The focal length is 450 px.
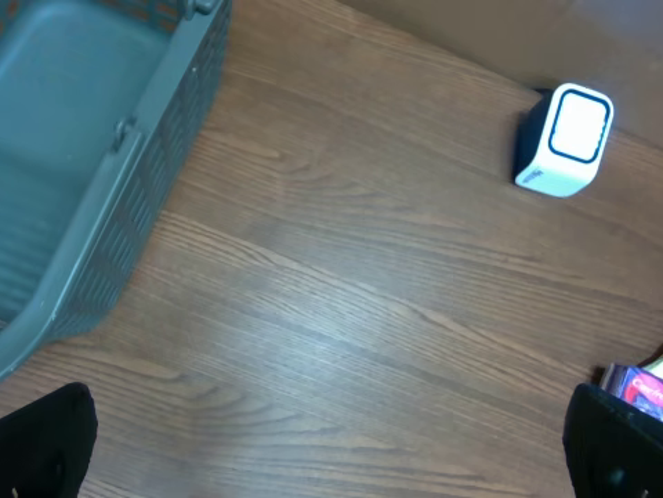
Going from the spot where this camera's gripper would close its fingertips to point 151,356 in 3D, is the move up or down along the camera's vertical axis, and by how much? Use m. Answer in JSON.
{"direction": "down", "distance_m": 0.080}

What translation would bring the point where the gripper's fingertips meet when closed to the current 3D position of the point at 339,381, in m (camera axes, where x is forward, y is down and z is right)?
(0.415, 0.116, 0.011)

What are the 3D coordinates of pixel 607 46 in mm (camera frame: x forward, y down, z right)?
(572, -257, 349)

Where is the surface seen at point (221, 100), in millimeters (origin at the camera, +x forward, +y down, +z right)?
(557, -186, -138)

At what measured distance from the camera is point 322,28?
2.019 ft

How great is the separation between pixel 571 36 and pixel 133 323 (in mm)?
634

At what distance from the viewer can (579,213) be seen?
639 millimetres

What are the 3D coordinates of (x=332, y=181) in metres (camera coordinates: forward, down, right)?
(0.565, -0.084, 0.000)

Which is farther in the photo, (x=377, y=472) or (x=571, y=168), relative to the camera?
(x=571, y=168)

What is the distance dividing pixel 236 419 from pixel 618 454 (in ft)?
1.493

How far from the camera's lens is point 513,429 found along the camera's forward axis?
0.543 meters

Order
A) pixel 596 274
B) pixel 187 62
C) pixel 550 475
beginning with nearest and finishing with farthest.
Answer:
1. pixel 187 62
2. pixel 550 475
3. pixel 596 274

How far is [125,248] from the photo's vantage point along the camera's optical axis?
353 millimetres

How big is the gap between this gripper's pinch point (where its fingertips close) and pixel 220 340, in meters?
0.419

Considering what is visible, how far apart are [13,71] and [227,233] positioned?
11.62 inches

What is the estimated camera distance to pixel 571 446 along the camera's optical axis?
0.281 feet

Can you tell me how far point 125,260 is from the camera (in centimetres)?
38.4

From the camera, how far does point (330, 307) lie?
528mm

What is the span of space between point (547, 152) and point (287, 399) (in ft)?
1.437

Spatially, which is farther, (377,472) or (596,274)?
(596,274)

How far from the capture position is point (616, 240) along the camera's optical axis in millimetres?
644

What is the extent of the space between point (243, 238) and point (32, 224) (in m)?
0.218

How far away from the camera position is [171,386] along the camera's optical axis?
469 millimetres

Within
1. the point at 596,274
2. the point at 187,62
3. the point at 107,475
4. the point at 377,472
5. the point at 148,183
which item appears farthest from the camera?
the point at 596,274

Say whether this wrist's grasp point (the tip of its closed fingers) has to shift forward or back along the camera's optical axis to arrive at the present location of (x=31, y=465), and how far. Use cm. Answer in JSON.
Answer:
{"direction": "back", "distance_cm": 2.0}

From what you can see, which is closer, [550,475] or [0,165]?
[0,165]

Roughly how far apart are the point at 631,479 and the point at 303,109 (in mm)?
560
